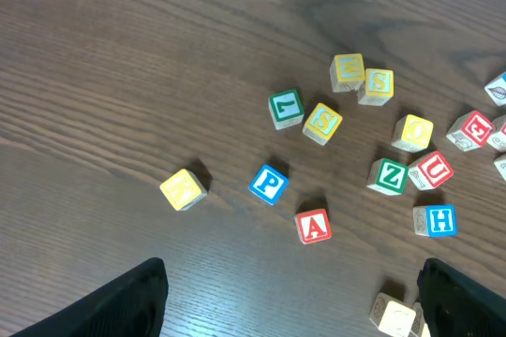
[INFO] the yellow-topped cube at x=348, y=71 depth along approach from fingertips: 26.6 cm
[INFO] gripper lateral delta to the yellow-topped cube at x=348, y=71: 6.1 cm to the right
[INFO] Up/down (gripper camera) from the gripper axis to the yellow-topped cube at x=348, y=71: up
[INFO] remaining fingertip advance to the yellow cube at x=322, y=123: 23.3 cm
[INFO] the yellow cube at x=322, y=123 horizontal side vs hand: right
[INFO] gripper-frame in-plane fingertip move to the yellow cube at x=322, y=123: 3.3 cm to the right and 2.4 cm down
